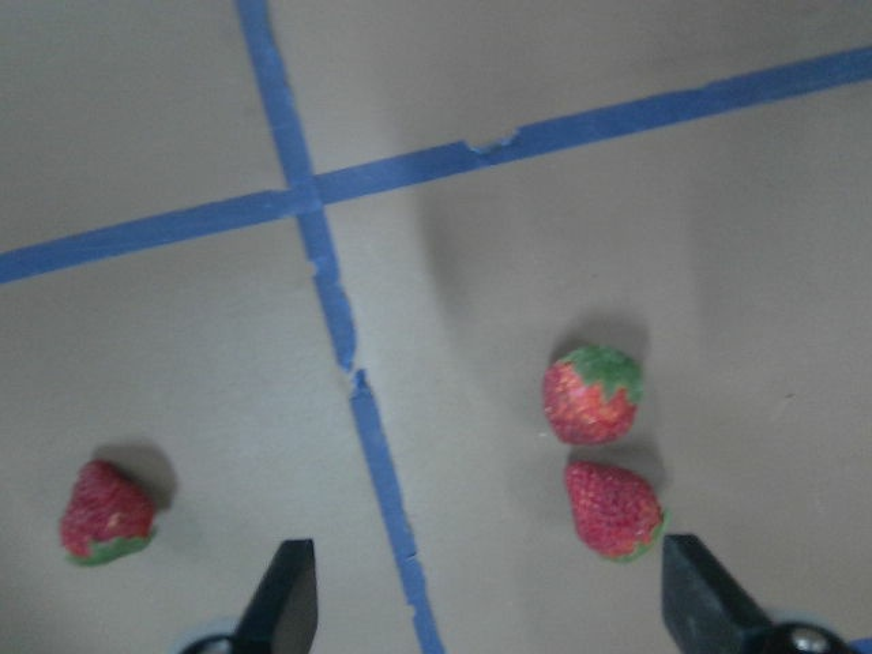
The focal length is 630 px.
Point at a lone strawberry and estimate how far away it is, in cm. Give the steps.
Pixel: (106, 515)
Edges: (91, 563), (127, 475)
Apparent size = √((127 - 91)² + (563 - 475)²) = 95 px
Physical size ≈ 3.2 cm
Distance from the camera = focal length × physical size / apparent size = 630 × 3.2 / 95 = 21.2 cm
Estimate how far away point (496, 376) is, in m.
0.225
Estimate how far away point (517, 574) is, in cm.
25.3
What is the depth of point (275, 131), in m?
0.197
